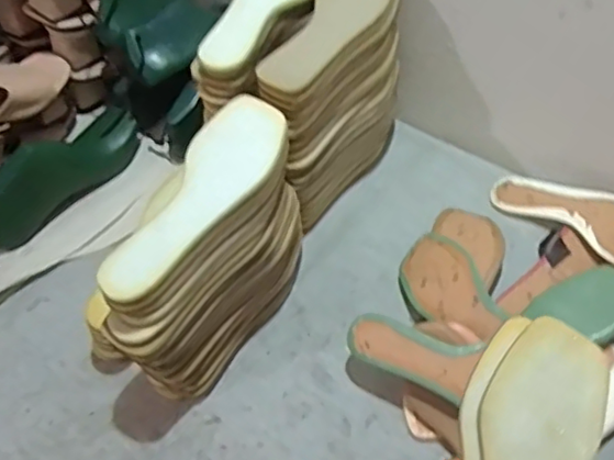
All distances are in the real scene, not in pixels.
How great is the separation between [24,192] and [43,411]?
10.53 inches

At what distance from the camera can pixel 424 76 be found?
0.879 m

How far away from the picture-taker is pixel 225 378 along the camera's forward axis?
2.345 feet

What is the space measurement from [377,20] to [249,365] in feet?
1.346

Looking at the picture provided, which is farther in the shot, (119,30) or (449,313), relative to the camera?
(119,30)

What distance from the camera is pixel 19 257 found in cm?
81.3

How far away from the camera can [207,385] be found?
696mm

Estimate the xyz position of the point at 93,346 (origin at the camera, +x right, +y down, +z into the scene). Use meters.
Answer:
(-0.236, 0.132, 0.746)

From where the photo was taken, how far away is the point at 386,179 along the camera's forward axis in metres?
0.879

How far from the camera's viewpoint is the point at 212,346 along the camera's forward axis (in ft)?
2.228

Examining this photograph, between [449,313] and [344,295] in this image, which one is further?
[344,295]

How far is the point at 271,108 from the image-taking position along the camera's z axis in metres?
0.656

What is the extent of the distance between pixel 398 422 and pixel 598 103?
42.0cm

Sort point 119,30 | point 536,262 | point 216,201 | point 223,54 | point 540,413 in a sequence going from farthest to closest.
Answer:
point 119,30 > point 536,262 > point 223,54 > point 216,201 > point 540,413

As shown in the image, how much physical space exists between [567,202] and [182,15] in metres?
0.551

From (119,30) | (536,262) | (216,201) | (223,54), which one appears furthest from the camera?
(119,30)

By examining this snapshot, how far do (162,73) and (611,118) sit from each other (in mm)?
563

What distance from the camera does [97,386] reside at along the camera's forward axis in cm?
72.2

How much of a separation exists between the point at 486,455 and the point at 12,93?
2.219 feet

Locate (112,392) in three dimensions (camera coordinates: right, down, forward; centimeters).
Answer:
(-20.7, 17.7, 71.6)

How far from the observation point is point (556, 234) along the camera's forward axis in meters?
0.780

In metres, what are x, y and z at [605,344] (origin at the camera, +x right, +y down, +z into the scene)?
(0.339, 0.129, 0.703)

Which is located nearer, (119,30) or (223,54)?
(223,54)
